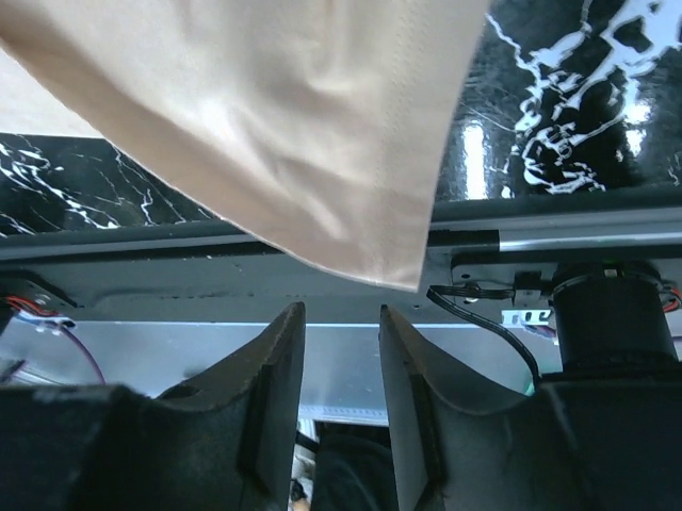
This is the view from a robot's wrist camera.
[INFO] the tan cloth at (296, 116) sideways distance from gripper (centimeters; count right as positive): -1.4
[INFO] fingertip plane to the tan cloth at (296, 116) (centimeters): 4.5
